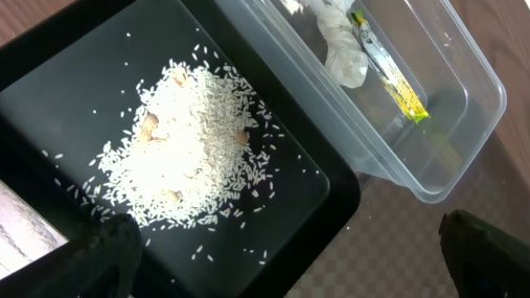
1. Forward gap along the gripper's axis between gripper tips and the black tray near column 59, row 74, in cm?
17.1
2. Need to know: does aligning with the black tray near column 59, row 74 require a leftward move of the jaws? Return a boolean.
True
